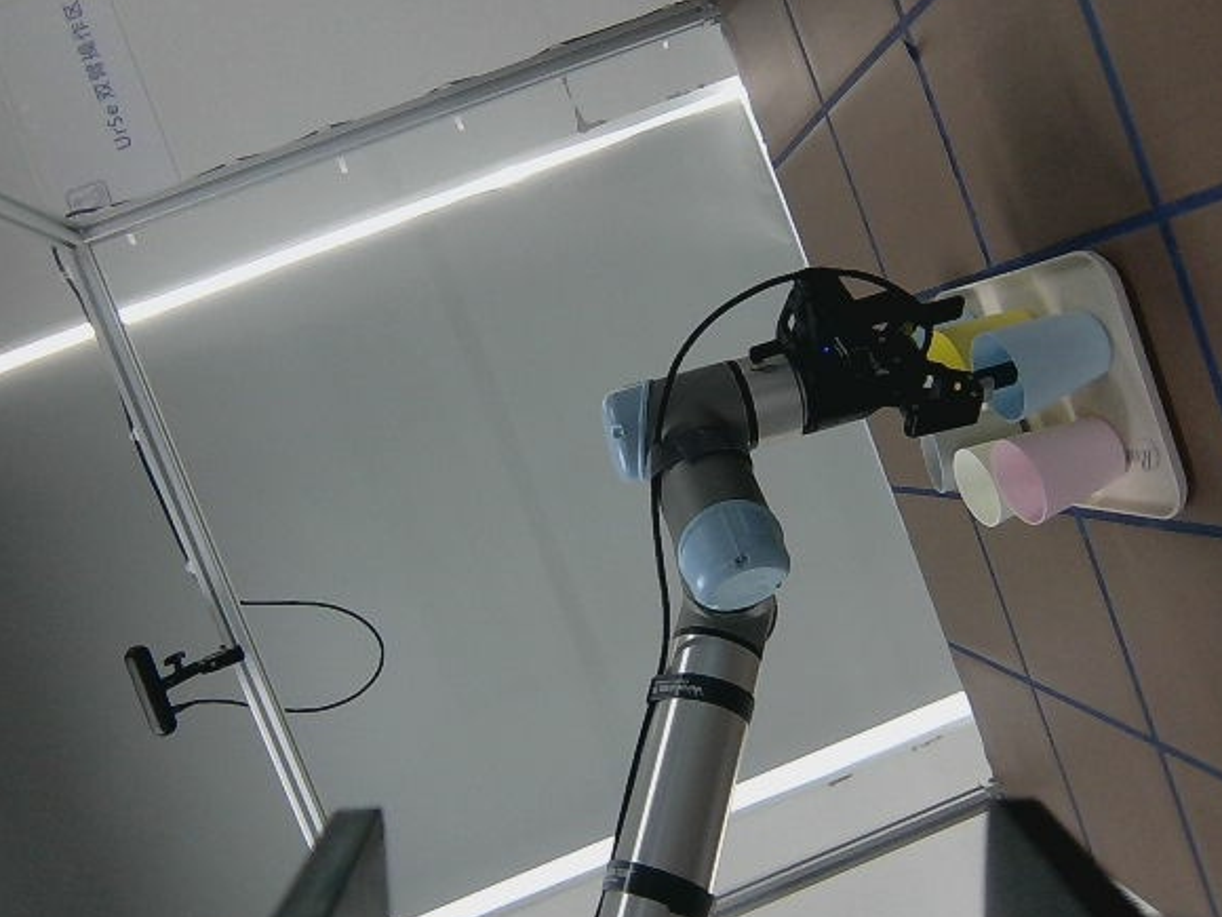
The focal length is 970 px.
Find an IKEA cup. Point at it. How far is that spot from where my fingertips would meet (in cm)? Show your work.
Where the fingertips would meet: at (680, 832), depth: about 16.0 cm
IKEA cup: at (1058, 355), depth: about 75.3 cm
Forward = object depth - fingertip depth = 75.3 - 16.0 = 59.3 cm
Right of the fingertips: about 33.3 cm
Down from the fingertips: about -14.6 cm
Straight-line distance = sqrt(forward^2 + right^2 + down^2) = sqrt(59.3^2 + 33.3^2 + (-14.6)^2) = 69.6 cm
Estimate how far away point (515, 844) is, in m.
2.56
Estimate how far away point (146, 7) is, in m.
2.47
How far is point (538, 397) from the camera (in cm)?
254.9
